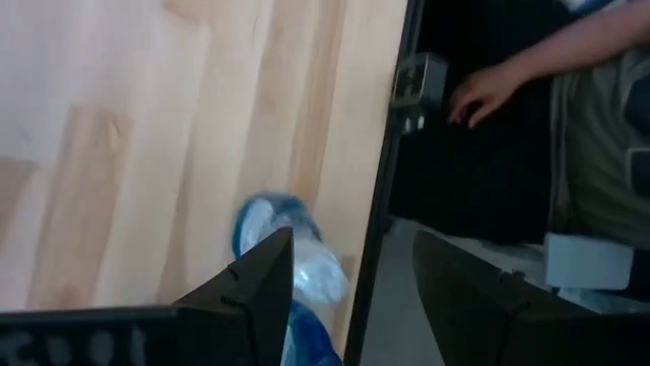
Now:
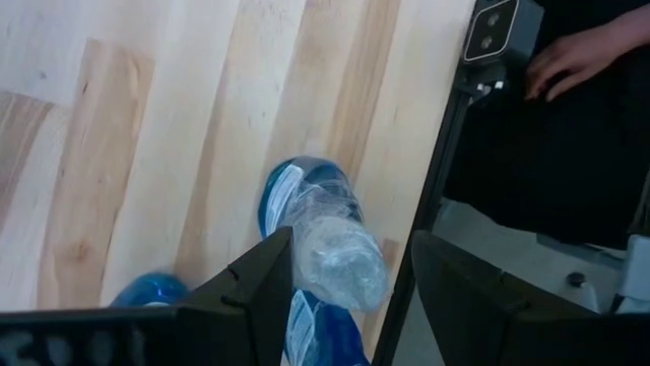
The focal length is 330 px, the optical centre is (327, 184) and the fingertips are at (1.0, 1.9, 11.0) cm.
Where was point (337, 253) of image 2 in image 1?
[307, 267]
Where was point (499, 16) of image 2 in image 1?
[415, 70]
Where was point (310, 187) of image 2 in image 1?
[278, 217]
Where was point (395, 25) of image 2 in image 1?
[336, 78]
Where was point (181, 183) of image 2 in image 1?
[160, 225]
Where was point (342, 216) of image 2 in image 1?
[308, 238]
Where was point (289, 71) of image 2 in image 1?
[251, 121]
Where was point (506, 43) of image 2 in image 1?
[421, 91]
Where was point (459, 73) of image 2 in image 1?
[391, 113]
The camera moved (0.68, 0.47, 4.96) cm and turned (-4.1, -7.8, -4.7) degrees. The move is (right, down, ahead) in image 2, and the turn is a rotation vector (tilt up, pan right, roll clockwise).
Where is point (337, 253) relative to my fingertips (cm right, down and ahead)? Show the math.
Match in image 1: (307, 267)
Lens distortion: small, but the shift is too small to rely on once the turn is undone
Depth by eye: about 11.7 cm
Right of the camera = (x - centre x) * depth / focal length = (337 - 327) * 11.7 / 330 = 0.4 cm
Down from the camera = (y - centre y) * depth / focal length = (253 - 184) * 11.7 / 330 = 2.4 cm
Offset = (right, down, depth) - fingertips = (0.4, 2.4, 11.7) - (1.0, 1.9, 11.0) = (-0.6, 0.5, 0.7) cm
Would closing now pinch that exact spot? maybe
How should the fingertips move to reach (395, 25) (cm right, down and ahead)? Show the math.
Match in image 1: (336, 78)
Lens distortion: small
With the camera's turn undone = (336, 78) rotated by (4.1, 7.8, 4.7) degrees = (392, 52)
Shift in y = 52 - 25 = 27 px
Pixels from centre = 52 - 184 = -132 px
Depth = (focal length * move down - pixels from centre * move ahead) / shift = (330 * 0.47 - (-132) * 4.96) / 27 = (155.1 - (-654.72)) / 27 = 809.82 / 27 = 30.0 cm
Right of the camera = (x - centre x) * depth / focal length = (395 - 327) * 30.0 / 330 = 6.2 cm
Down from the camera = (y - centre y) * depth / focal length = (25 - 184) * 30.0 / 330 = -14.5 cm
Offset = (right, down, depth) - fingertips = (6.2, -14.5, 30.0) - (1.0, 1.9, 11.0) = (5.2, -16.4, 19.0) cm
Would closing now pinch that exact spot? no
